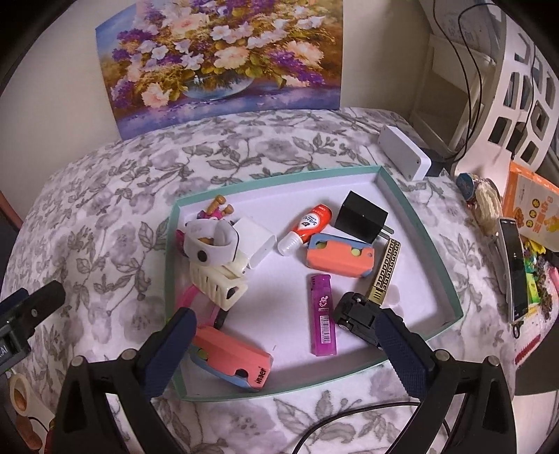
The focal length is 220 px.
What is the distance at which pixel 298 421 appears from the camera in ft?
0.491

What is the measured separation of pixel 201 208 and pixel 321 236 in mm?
163

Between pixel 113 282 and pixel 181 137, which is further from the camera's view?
pixel 181 137

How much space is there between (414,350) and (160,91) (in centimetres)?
61.1

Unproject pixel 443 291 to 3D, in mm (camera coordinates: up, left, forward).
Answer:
(-53, -185, 194)

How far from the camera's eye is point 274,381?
171mm

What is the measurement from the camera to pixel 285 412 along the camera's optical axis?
15.5 cm

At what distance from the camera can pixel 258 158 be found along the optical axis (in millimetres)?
330

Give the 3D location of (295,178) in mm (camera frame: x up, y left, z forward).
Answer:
(87, -15, 268)

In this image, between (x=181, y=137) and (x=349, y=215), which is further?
(x=181, y=137)

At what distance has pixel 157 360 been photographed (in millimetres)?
64

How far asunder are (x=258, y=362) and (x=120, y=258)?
24.1cm

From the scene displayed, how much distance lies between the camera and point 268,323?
7.84 inches

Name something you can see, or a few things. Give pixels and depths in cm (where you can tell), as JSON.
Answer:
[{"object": "white strap", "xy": [210, 244]}, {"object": "black charger", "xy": [362, 217], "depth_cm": 21.7}, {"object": "flower painting", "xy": [224, 59]}, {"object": "gold patterned lighter", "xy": [384, 272], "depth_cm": 20.0}, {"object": "red-and-white tube", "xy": [307, 227], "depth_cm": 23.1}, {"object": "white power bank", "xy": [405, 154], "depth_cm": 29.2}]

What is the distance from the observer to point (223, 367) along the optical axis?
0.157 metres

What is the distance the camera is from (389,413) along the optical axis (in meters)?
0.145

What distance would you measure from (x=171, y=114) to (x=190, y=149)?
0.641 ft
